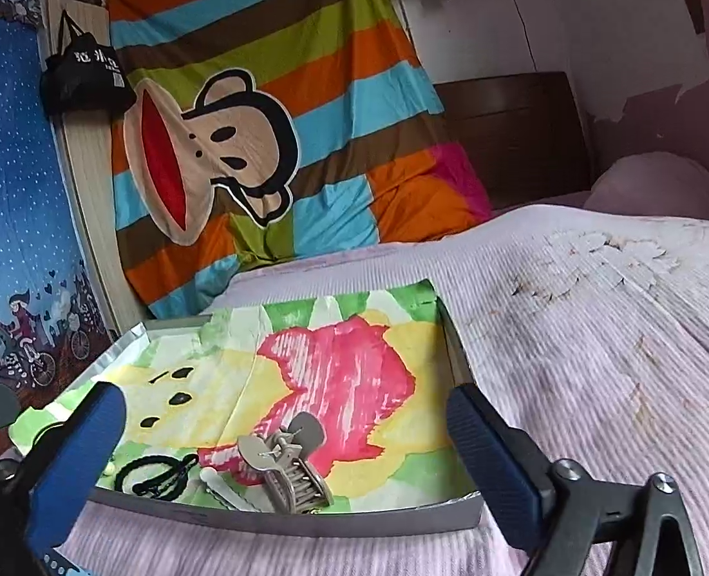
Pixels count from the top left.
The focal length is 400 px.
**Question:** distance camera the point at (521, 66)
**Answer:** Roughly 1.38 metres.

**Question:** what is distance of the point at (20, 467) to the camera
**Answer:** Roughly 0.05 metres.

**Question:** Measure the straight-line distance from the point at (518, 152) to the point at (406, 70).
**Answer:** Roughly 0.55 metres.

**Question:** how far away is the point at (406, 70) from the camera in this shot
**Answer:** Roughly 1.34 metres.

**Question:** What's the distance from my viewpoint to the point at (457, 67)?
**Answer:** Roughly 1.43 metres.

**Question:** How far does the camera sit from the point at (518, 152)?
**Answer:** Roughly 1.46 metres.

